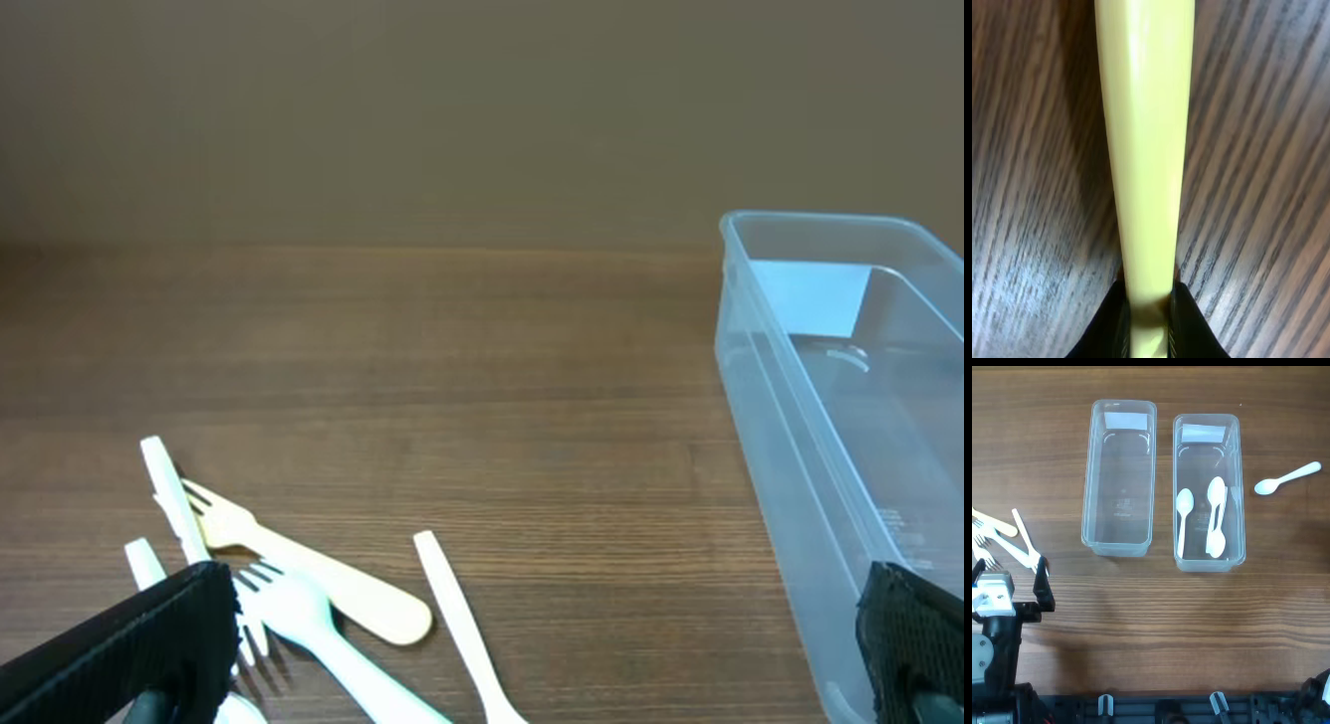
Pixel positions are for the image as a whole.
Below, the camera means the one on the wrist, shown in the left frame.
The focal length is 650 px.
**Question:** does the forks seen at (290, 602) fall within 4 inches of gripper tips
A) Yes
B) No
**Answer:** B

